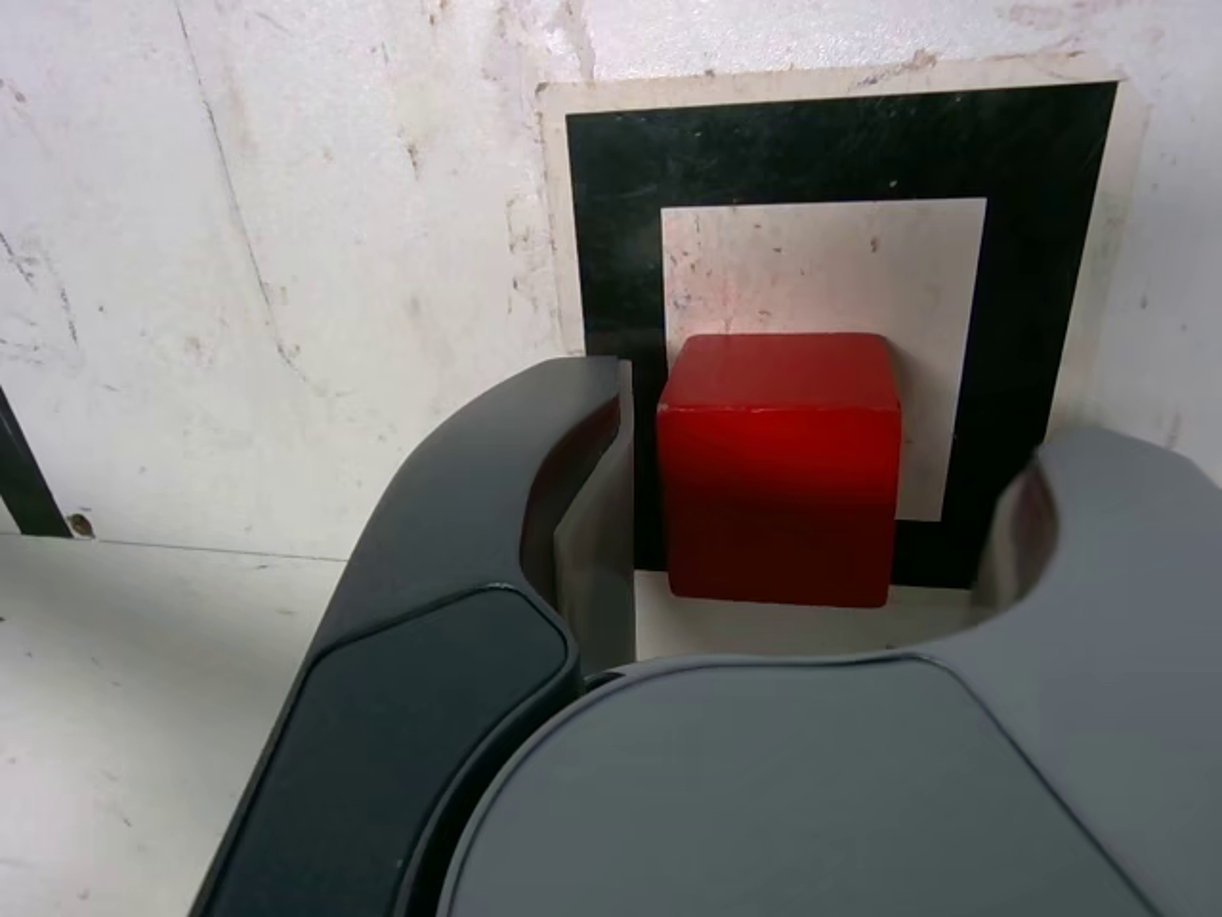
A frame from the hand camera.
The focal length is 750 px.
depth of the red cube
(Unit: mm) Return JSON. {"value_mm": 121}
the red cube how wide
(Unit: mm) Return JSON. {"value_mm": 38}
